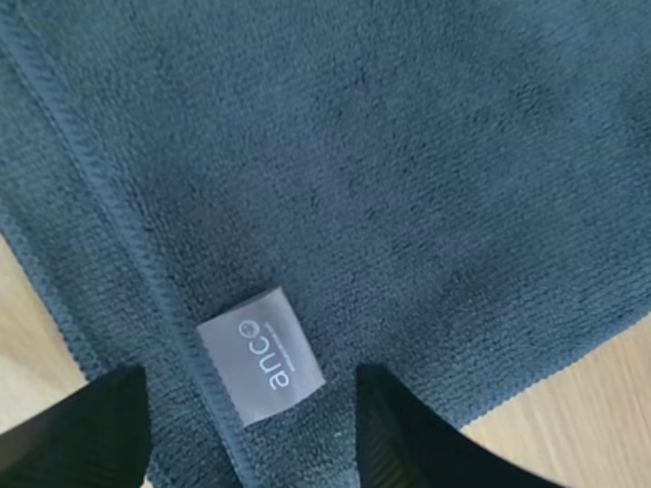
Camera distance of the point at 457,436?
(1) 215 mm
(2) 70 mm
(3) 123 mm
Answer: 2
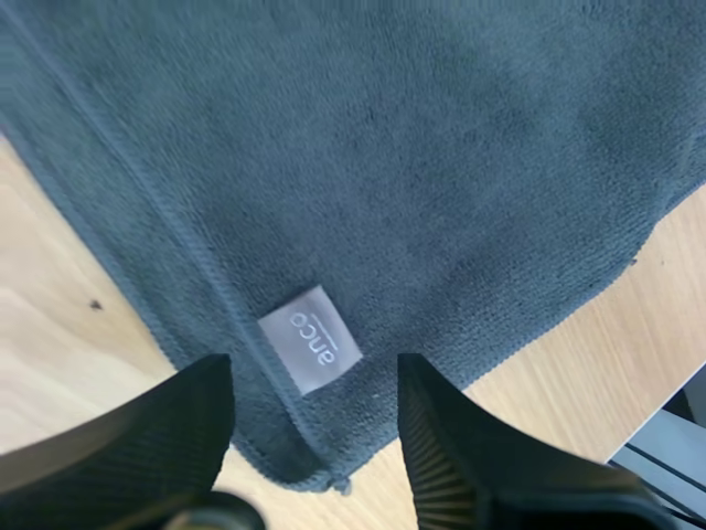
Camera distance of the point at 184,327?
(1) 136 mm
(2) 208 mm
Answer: 1
